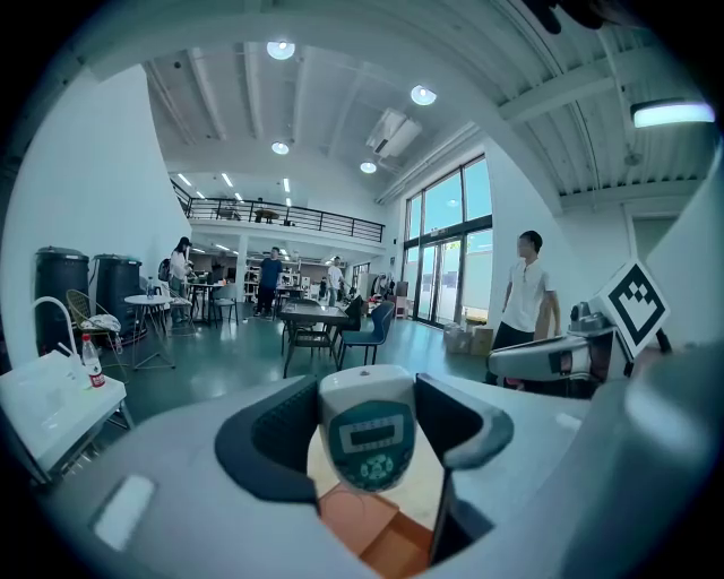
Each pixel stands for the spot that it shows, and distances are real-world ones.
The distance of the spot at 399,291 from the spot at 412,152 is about 14.3 ft.
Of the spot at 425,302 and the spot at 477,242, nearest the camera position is the spot at 477,242.
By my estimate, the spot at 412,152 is 13.8 ft from the camera.
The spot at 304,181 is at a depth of 16.8 ft.
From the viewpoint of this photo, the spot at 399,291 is 17.6 ft away.
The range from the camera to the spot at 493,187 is 8.3 ft.
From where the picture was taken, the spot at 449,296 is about 13.1 ft away.
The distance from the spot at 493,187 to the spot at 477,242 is 4.0 ft.
